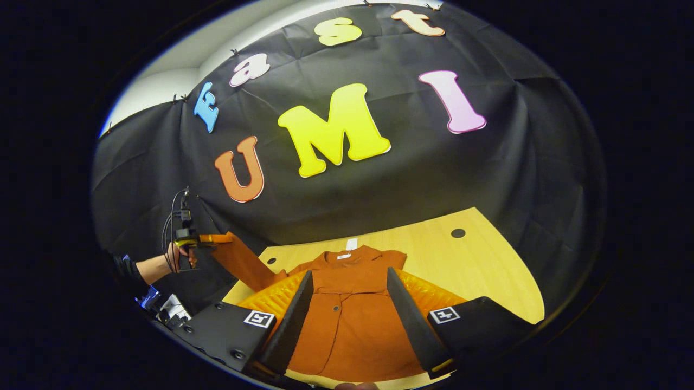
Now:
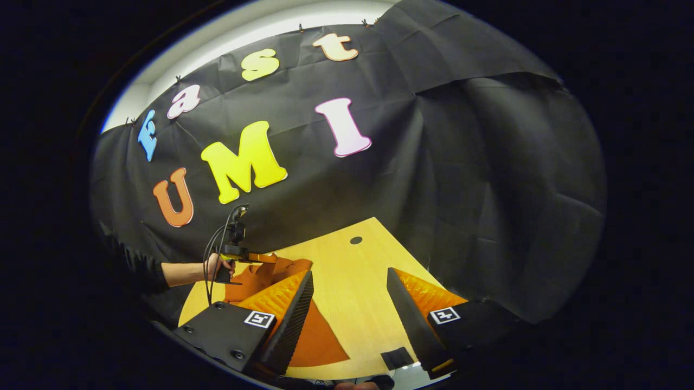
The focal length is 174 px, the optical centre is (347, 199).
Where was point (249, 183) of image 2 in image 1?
[341, 155]
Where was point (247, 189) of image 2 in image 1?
[337, 162]
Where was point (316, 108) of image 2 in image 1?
[420, 77]
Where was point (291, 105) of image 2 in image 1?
[390, 71]
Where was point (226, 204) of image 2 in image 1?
[307, 178]
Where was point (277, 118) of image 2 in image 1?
[375, 82]
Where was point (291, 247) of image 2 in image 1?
[381, 234]
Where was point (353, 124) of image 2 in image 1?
[465, 99]
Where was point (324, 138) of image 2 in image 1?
[434, 110]
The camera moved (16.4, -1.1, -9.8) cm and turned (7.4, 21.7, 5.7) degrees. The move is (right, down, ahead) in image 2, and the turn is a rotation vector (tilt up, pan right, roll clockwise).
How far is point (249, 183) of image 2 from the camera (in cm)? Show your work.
In image 1: (341, 155)
Lens distortion: too large to triangulate
Depth by eye: about 68.2 cm
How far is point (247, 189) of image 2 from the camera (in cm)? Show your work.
In image 1: (337, 162)
Lens distortion: too large to triangulate
Depth by eye: about 68.5 cm
